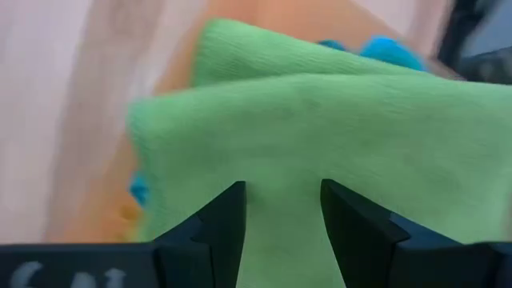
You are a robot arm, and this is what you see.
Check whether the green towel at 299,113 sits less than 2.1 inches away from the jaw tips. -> yep
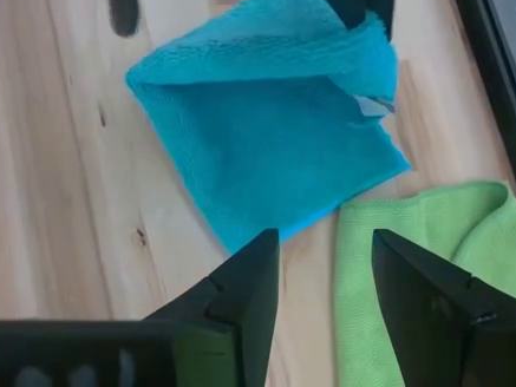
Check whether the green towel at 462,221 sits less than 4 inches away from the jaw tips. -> nope
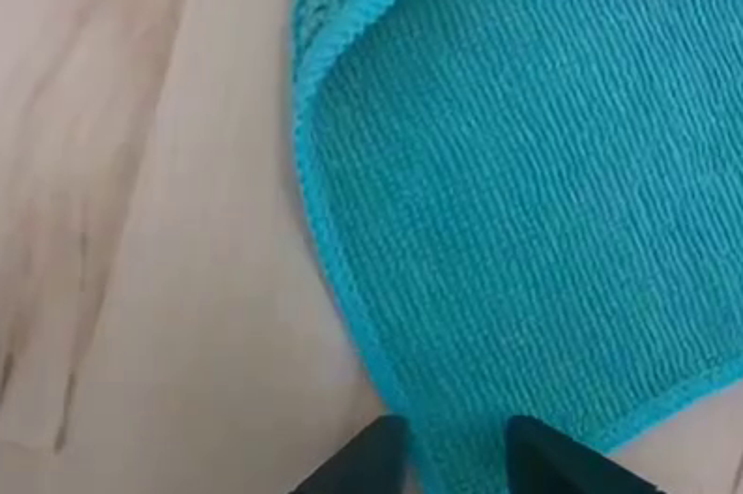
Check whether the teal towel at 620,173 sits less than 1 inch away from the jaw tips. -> nope
